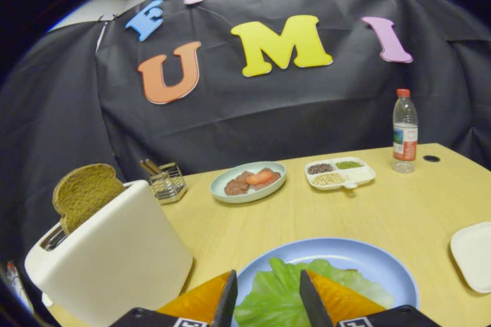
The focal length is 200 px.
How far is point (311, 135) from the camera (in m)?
0.742
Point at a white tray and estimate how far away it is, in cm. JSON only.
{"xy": [357, 175], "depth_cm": 43.9}
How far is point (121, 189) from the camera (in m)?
0.178
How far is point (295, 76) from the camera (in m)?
0.638
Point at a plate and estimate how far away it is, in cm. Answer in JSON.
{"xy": [255, 166], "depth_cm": 59.8}
